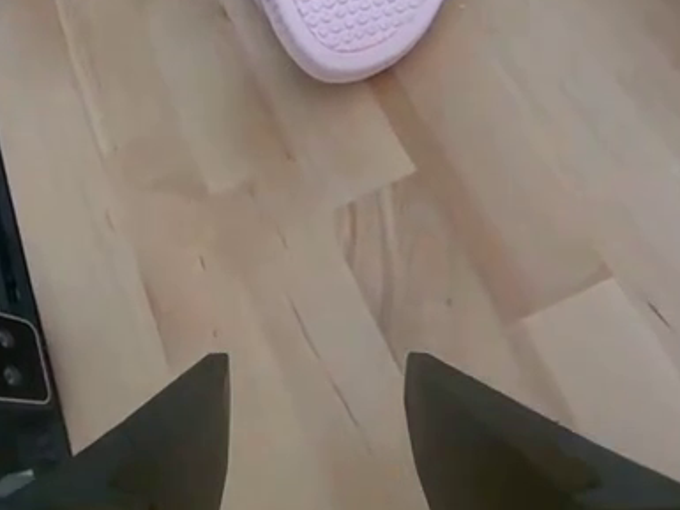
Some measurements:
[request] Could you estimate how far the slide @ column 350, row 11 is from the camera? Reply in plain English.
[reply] In camera coordinates, the slide @ column 350, row 11 has a depth of 260 millimetres.
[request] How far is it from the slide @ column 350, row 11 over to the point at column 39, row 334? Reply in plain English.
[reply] Going straight from the slide @ column 350, row 11 to the point at column 39, row 334 covers 209 millimetres.
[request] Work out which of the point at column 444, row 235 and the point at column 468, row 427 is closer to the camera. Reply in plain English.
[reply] Looking at the point at column 444, row 235 and the point at column 468, row 427, what sits nearer the lens is the point at column 468, row 427.
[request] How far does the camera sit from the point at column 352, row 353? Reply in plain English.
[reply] Along the camera's viewing axis, the point at column 352, row 353 is 243 millimetres out.
